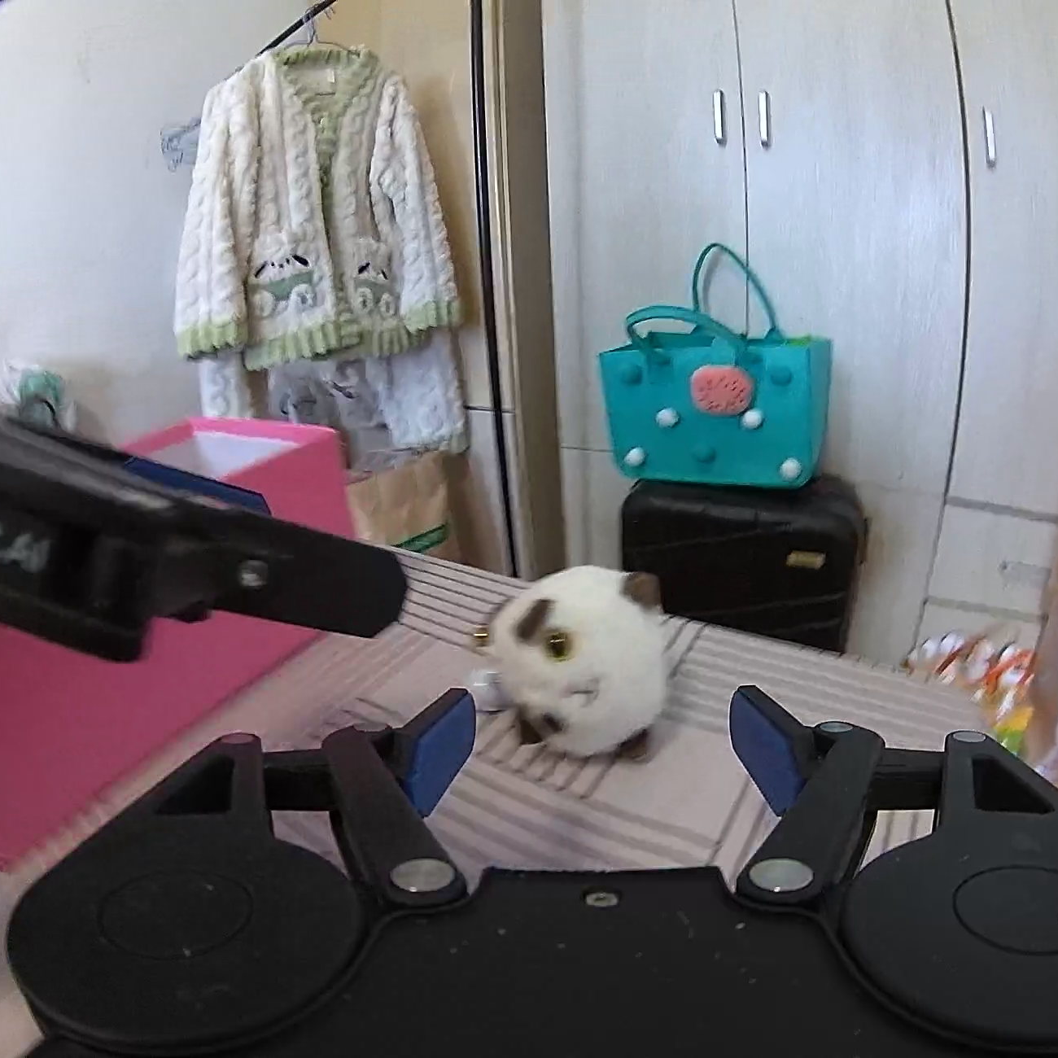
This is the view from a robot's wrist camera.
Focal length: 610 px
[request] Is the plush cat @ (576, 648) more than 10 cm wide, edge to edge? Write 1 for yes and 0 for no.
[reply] 0
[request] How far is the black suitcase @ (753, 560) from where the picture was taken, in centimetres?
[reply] 82.8 cm
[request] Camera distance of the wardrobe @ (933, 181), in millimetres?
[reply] 671 mm
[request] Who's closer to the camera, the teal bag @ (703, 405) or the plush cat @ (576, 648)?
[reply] The plush cat
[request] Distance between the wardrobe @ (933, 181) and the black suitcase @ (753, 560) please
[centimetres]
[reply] 65.3 cm
